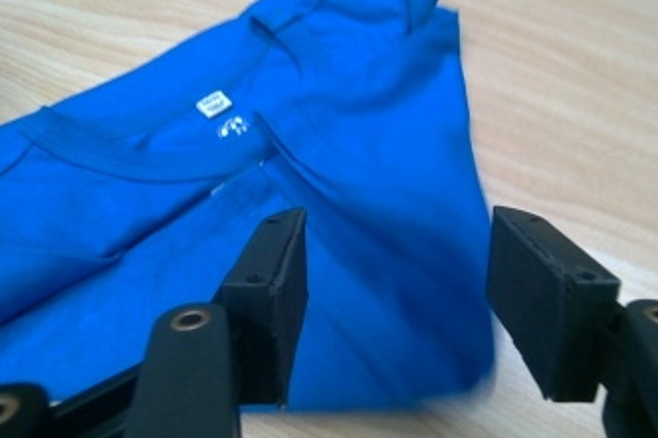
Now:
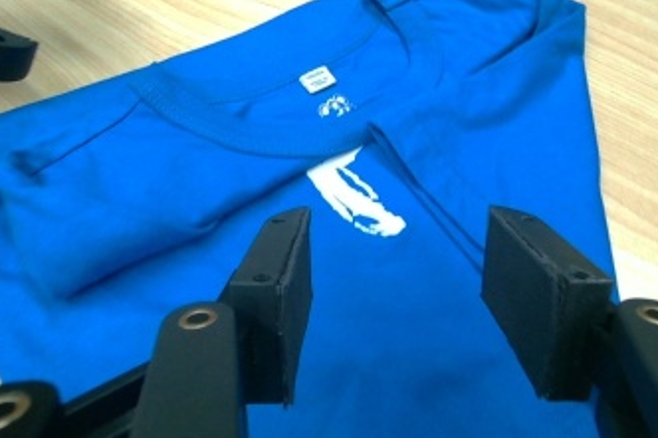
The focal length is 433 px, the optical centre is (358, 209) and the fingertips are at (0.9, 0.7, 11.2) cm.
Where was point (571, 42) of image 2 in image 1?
[446, 42]
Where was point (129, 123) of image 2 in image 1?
[22, 168]
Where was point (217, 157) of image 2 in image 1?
[117, 189]
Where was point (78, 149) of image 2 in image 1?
out of view
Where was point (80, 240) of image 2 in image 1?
out of view
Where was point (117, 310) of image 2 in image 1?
[23, 350]
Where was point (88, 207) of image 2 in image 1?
out of view
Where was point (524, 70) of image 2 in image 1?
[400, 68]
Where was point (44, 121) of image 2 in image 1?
out of view
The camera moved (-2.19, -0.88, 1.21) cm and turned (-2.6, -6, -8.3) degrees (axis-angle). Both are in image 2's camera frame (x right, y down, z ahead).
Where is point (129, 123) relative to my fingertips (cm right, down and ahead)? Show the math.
Same point in image 1: (22, 168)
Lens distortion: small, but the point shifts too little to triangulate reliably
Depth ≈ 18.3 cm
Right of the camera = (x - centre x) × depth / focal length = (129 - 358) × 18.3 / 433 = -9.7 cm
Down from the camera = (y - centre y) × depth / focal length = (123 - 209) × 18.3 / 433 = -3.6 cm
From the fingertips = (right, down, depth) - fingertips = (-9.7, -3.6, 18.3) - (0.9, 0.7, 11.2) = (-10.6, -4.3, 7.1) cm
If I closed now, would that point be between the fingertips? no
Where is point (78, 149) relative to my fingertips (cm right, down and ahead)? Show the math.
Same point in image 1: out of view, so can't triangulate
Depth ≈ 17.1 cm
Right of the camera = (x - centre x) × depth / focal length = (78 - 358) × 17.1 / 433 = -11.1 cm
Down from the camera = (y - centre y) × depth / focal length = (149 - 209) × 17.1 / 433 = -2.4 cm
From the fingertips = (right, down, depth) - fingertips = (-11.1, -2.4, 17.1) - (0.9, 0.7, 11.2) = (-12.0, -3.1, 5.9) cm
If I closed now, would that point be between the fingertips? no
